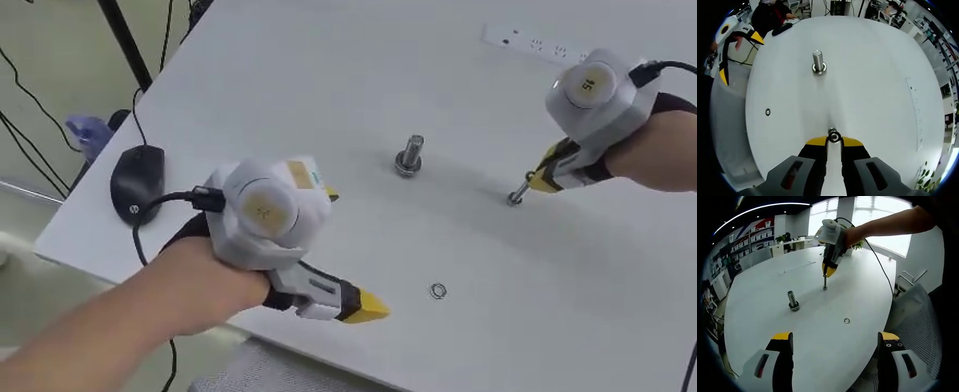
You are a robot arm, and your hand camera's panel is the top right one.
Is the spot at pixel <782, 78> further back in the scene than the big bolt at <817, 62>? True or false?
True.
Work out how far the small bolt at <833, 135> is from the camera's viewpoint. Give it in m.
0.124 metres.
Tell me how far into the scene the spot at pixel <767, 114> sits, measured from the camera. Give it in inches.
7.2 inches.
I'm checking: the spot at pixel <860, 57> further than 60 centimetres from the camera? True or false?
False.
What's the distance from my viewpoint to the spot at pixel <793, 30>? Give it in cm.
26.4 centimetres.
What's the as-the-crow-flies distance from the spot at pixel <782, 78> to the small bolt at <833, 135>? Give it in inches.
7.7 inches.
